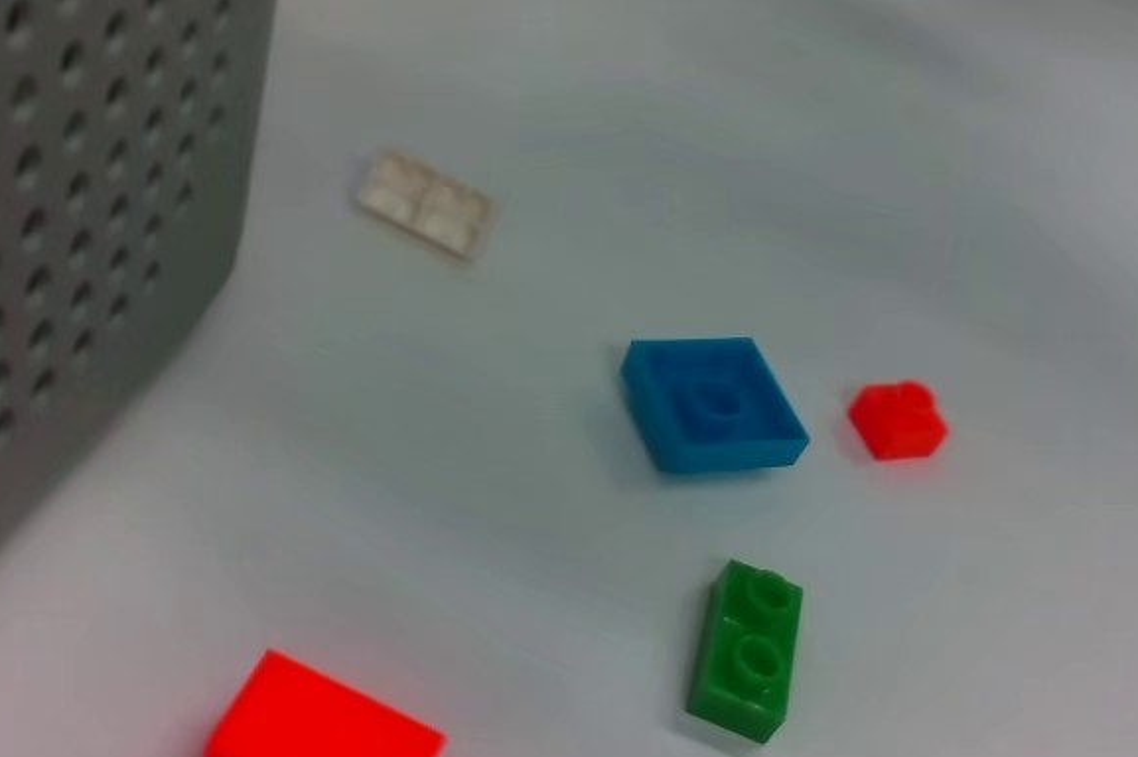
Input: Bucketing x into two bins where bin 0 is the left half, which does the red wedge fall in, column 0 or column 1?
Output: Column 0.
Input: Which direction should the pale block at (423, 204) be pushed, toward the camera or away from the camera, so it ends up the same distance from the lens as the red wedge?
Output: Toward the camera.
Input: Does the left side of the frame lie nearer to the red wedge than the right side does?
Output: Yes.
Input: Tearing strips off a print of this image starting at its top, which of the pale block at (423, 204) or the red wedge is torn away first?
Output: The pale block.
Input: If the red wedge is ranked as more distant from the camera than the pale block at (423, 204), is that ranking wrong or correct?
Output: Wrong.
